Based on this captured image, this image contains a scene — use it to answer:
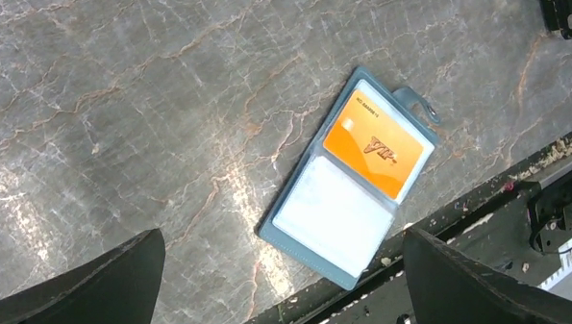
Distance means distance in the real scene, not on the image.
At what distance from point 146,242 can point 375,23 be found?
28.5 cm

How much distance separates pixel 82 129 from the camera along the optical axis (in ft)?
0.852

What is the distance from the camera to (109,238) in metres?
0.269

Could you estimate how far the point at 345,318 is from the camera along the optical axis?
0.351 m

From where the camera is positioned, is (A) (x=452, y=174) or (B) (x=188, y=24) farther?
(A) (x=452, y=174)

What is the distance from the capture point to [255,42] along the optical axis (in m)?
0.305

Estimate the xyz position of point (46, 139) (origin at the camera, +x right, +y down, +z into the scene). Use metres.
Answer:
(-0.144, -0.013, 0.252)

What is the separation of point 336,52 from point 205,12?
10.6 cm

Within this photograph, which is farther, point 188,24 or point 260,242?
point 260,242

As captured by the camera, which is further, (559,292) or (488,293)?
(559,292)

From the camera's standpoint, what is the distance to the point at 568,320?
6.7cm

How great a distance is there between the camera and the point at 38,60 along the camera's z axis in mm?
249

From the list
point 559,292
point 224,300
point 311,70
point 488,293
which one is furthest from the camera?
point 559,292

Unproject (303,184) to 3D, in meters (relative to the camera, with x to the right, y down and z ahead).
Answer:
(0.013, 0.017, 0.315)

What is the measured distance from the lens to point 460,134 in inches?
15.58

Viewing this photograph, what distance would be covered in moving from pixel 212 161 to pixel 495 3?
0.314 meters

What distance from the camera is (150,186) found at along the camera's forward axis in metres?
0.279

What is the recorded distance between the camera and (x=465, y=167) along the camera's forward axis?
0.402m

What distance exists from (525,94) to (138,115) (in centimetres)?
38.0

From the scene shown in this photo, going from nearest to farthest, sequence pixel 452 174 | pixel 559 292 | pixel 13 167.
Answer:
pixel 13 167 < pixel 452 174 < pixel 559 292

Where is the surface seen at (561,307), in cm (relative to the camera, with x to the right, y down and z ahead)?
(5.3, 2.8, 7.7)

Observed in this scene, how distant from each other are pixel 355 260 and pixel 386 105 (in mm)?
129

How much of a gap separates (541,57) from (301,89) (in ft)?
0.942
